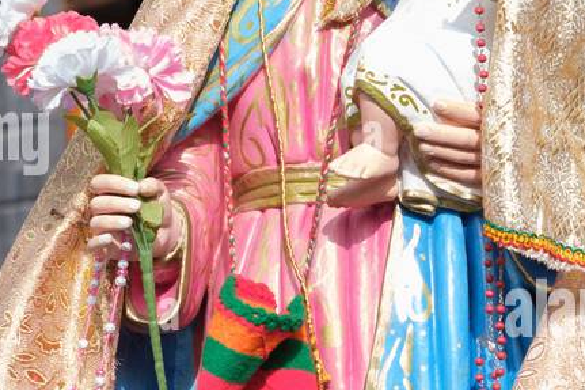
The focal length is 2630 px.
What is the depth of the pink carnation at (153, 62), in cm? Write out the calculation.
Edges: (135, 28), (135, 107)
Actual size ≈ 9.9 cm
Size in the image = 107 - 28 = 79 px
Depth = focal length · actual size / size in the image = 2630 · 9.9 / 79 = 329.6 cm
